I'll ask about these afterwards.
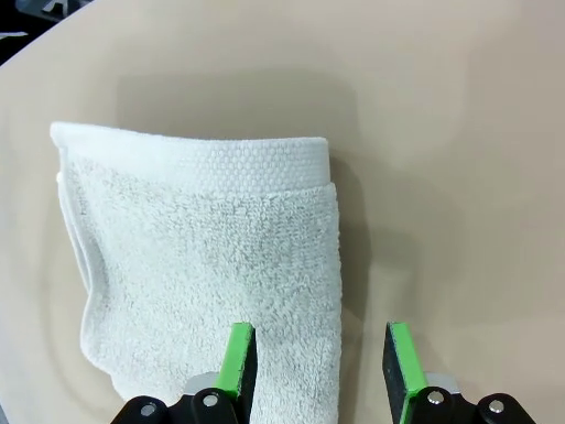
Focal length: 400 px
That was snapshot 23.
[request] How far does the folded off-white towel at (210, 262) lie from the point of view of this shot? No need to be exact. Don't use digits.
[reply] sixteen centimetres
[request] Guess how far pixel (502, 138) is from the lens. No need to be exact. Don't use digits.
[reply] thirteen centimetres
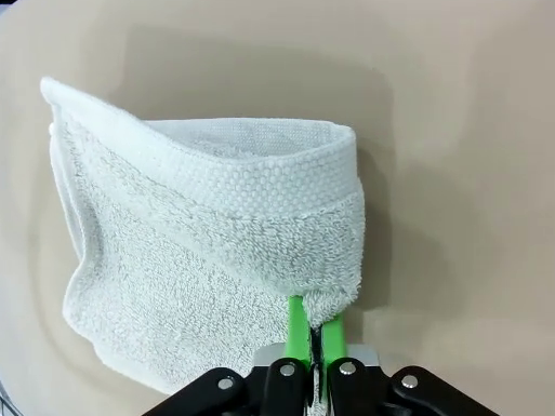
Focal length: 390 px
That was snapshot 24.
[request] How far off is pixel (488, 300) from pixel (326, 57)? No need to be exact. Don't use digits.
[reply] eleven centimetres
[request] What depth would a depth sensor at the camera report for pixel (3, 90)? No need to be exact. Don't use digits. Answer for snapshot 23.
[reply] thirty centimetres
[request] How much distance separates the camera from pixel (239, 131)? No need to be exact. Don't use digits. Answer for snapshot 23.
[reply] nineteen centimetres
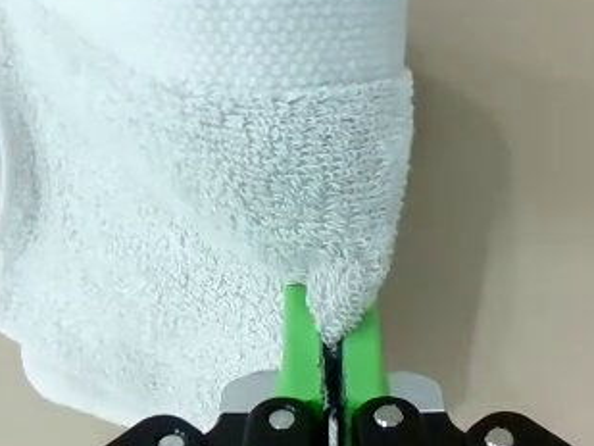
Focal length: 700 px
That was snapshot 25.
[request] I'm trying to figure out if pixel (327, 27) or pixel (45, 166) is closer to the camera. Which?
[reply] pixel (327, 27)
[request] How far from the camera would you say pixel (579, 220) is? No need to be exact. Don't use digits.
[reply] nineteen centimetres
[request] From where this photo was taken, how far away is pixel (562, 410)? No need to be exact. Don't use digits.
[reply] twenty-one centimetres
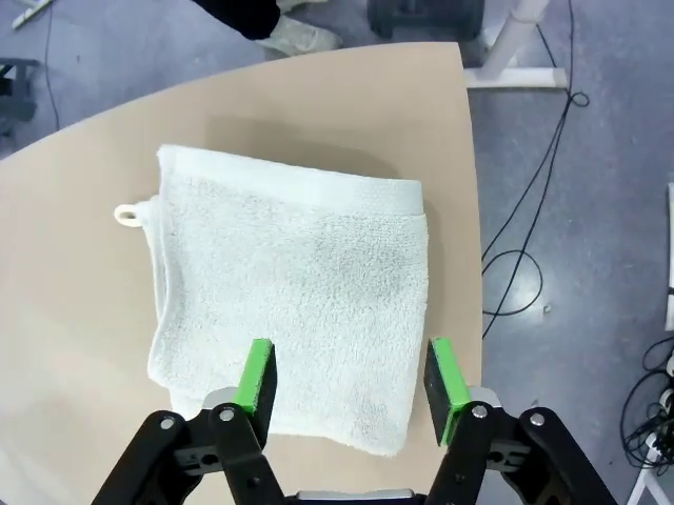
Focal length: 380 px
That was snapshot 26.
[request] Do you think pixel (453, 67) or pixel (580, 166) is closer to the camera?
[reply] pixel (453, 67)
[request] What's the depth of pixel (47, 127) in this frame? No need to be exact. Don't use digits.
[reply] one hundred thirty centimetres
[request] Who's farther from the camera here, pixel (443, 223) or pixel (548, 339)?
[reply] pixel (548, 339)
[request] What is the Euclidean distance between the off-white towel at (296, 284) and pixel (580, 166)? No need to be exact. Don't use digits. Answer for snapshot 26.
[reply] one hundred twelve centimetres
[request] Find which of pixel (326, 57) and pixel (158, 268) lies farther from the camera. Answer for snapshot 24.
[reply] pixel (158, 268)
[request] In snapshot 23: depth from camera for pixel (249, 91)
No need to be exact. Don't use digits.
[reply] eighteen centimetres
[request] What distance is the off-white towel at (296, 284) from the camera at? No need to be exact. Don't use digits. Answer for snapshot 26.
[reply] twenty centimetres
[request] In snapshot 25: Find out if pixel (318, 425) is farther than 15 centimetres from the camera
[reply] no
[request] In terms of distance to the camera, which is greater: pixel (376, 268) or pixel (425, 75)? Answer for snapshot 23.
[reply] pixel (376, 268)
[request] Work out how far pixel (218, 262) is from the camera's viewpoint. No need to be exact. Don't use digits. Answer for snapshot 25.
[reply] sixteen centimetres
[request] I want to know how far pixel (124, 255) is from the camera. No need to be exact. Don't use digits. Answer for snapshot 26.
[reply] twenty-six centimetres
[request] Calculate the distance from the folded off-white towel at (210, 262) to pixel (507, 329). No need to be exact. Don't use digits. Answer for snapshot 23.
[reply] thirteen centimetres
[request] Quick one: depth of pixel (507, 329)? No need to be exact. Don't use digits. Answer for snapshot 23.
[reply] fourteen centimetres
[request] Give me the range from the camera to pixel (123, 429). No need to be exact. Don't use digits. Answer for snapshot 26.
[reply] twenty-nine centimetres
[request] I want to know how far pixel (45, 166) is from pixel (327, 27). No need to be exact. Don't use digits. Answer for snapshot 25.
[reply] eleven centimetres
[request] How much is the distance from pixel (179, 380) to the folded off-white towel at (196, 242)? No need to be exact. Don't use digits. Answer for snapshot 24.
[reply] nine centimetres
